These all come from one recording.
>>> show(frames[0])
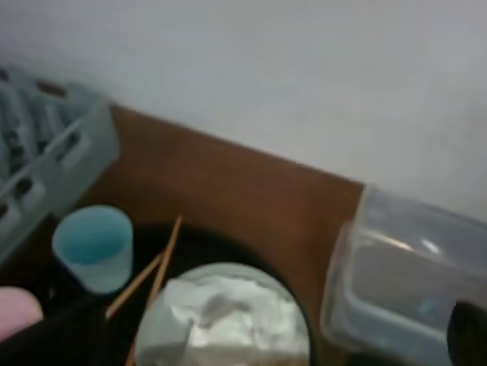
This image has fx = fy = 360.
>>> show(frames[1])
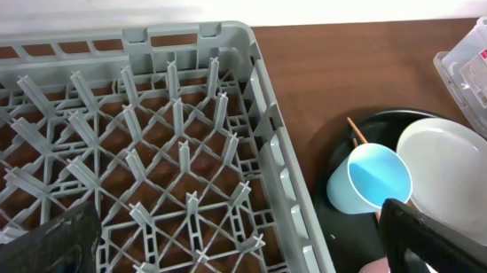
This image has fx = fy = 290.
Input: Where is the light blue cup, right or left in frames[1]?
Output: Right
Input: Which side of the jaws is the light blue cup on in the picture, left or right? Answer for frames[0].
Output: Left
